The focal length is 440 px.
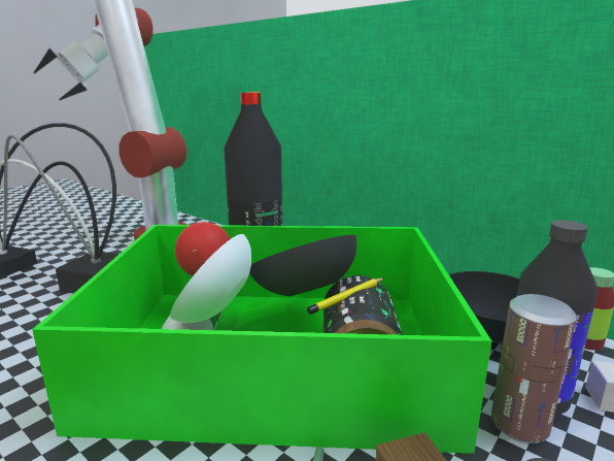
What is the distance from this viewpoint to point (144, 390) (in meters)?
0.401

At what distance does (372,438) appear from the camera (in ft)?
1.346

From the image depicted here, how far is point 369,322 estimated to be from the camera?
1.513 ft

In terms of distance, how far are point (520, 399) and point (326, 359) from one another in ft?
0.611

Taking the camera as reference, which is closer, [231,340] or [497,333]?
[231,340]

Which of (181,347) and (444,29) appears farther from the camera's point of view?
(444,29)

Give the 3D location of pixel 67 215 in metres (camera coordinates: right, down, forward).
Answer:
(-0.375, -0.024, 0.674)

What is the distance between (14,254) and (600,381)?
91.3 centimetres

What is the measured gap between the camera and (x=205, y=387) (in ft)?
1.305

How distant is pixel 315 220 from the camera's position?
4.309ft

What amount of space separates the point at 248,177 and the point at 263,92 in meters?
0.754

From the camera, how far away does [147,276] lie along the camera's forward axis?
0.632 m

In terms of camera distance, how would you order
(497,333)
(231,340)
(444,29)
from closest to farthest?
(231,340)
(497,333)
(444,29)

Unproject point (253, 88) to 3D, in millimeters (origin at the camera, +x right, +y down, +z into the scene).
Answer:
(-164, -434, 1334)

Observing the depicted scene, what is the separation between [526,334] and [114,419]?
387 mm

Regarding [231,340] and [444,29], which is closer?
[231,340]

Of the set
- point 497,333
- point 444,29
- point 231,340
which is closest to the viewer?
point 231,340

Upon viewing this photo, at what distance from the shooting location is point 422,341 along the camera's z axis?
0.375 metres

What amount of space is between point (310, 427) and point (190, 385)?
0.118 m

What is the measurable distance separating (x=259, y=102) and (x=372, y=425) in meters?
0.456

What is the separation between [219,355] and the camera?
0.386 meters

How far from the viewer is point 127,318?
22.23 inches

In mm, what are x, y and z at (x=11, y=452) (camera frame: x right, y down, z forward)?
(-278, 208, 404)
